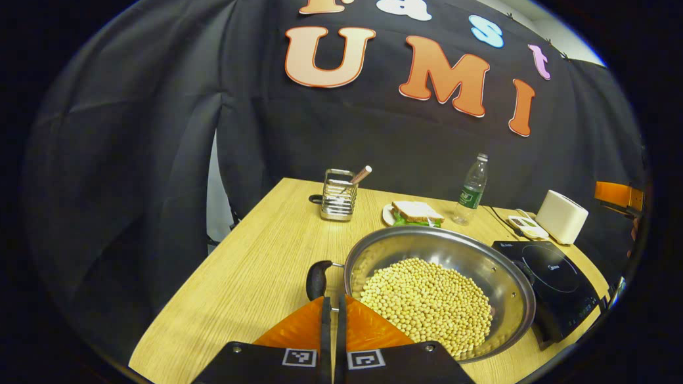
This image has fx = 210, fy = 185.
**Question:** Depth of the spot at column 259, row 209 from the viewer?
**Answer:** Around 44.8 cm

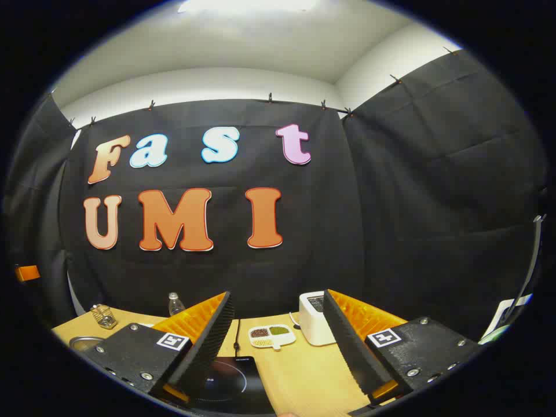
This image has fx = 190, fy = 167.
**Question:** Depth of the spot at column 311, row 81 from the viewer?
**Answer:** Around 138.4 cm

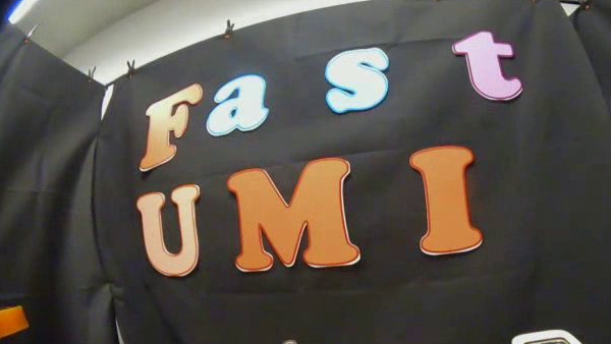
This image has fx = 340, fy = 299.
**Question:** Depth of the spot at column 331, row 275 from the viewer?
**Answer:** Around 82.4 cm

